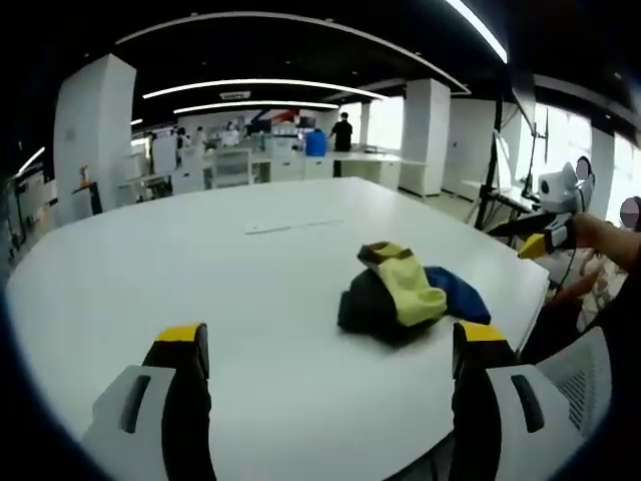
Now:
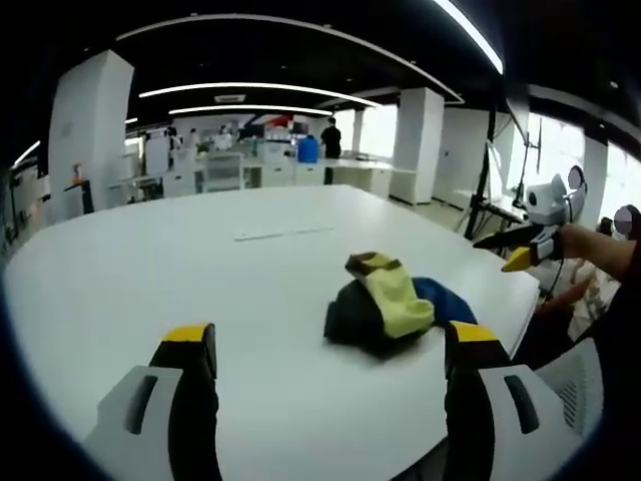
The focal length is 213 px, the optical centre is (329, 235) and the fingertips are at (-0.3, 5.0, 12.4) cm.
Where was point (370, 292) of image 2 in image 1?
[383, 281]
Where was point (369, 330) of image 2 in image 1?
[381, 318]
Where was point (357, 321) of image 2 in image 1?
[369, 309]
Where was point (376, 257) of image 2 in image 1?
[388, 246]
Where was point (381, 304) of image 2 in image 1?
[393, 292]
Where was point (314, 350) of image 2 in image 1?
[326, 339]
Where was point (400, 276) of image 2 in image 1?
[412, 265]
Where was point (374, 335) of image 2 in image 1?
[387, 323]
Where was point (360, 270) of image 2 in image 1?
[372, 259]
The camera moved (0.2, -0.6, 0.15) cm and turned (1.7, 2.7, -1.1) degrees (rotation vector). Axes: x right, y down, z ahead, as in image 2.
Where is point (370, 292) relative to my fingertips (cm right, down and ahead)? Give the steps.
Same point in image 1: (383, 281)
Lens distortion: small
Without the rotation = (383, 281) rotated by (-1.7, -2.7, 1.1) degrees = (372, 288)
Disparity in y = 288 − 292 = -4 px, too small to triangulate
Depth by eye ≈ 30.4 cm
Right of the camera ≈ 6.1 cm
Down from the camera ≈ 8.4 cm
From the fingertips = (right, down, depth) − fingertips = (6.1, 8.4, 30.4) − (-0.3, 5.0, 12.4) = (6.4, 3.4, 18.0) cm
Would the fingertips close on that exact spot? no
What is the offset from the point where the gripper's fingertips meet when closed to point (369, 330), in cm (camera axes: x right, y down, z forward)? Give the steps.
Same point in image 1: (381, 318)
Lens distortion: small
Without the rotation = (381, 318) rotated by (-1.7, -2.7, 1.1) degrees = (369, 325)
Disparity in y = 325 − 330 = -5 px, too small to triangulate
Depth by eye ≈ 26.6 cm
Right of the camera ≈ 5.4 cm
Down from the camera ≈ 12.8 cm
From the fingertips = (right, down, depth) − fingertips = (5.4, 12.8, 26.6) − (-0.3, 5.0, 12.4) = (5.7, 7.8, 14.2) cm
Would the fingertips close on that exact spot? no
